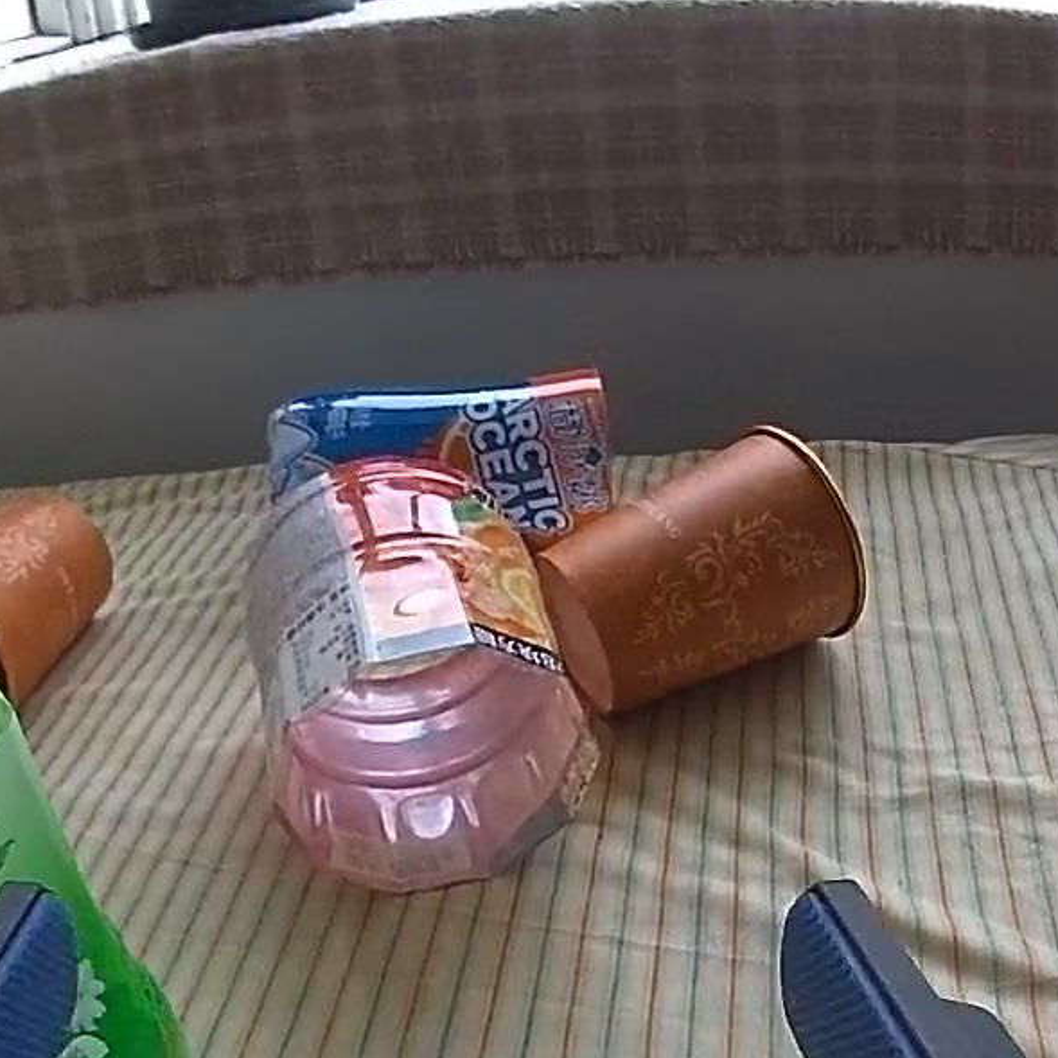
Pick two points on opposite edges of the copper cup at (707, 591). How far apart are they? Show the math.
Physical size ≈ 5.7 cm
Edge pixels: (669, 482), (735, 668)
Apparent size = √((735 - 669)² + (668 - 482)²) = 197 px
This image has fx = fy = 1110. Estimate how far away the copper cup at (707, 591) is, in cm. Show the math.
Distance from the camera = focal length · physical size / apparent size = 1110 · 5.7 / 197 = 32.1 cm
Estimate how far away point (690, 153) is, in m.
0.49
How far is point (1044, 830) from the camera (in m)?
0.26
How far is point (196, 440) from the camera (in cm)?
60.9
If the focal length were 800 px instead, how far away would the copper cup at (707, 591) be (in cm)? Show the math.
Distance from the camera = focal length · physical size / apparent size = 800 · 5.7 / 197 = 23.1 cm
